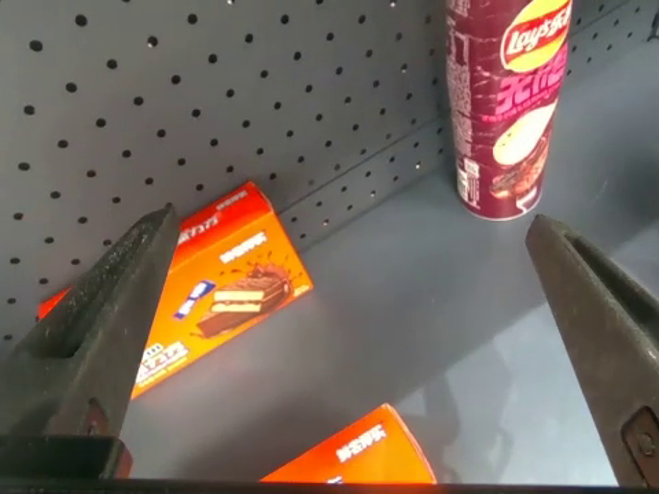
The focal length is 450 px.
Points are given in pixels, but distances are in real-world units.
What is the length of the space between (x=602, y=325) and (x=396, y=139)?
303 mm

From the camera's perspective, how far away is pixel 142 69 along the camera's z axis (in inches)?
9.79

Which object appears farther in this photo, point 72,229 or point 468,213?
point 468,213

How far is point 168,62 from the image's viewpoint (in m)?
0.253

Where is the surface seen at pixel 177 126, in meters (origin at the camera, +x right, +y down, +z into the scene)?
(-0.095, -0.076, 0.281)

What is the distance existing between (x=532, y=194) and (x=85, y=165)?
0.322 meters

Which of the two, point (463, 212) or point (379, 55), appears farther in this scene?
point (463, 212)

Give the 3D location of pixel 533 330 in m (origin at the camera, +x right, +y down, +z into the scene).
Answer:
(0.142, 0.058, 0.316)

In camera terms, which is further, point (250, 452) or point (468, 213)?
point (468, 213)

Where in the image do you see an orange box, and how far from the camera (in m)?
(221, 280), 0.324 m

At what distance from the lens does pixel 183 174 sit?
30.3cm

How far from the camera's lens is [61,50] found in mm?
224

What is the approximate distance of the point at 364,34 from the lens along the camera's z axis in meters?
0.304

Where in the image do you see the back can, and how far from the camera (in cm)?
(508, 111), 29.0 cm

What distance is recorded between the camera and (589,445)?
265mm

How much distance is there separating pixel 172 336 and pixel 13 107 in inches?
7.17

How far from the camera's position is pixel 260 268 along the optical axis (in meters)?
0.334

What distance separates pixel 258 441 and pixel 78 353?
26.4 cm

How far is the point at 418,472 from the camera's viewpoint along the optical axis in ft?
0.634
